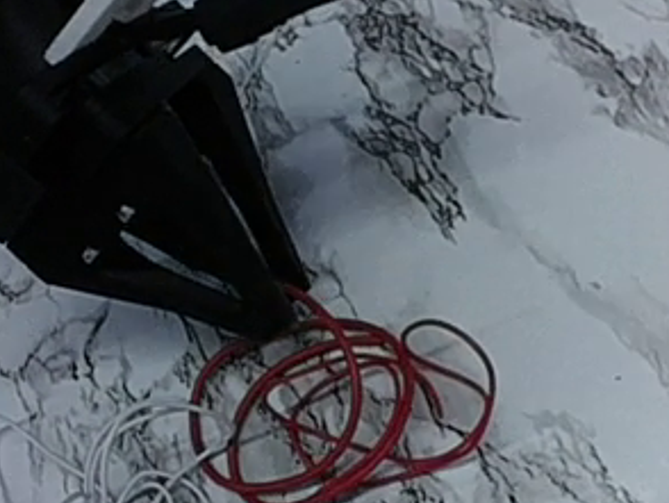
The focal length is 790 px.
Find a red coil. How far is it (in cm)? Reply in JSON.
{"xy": [342, 467], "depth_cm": 24.7}
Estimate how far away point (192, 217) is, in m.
0.224
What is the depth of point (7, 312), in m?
0.300
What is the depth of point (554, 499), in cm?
22.9
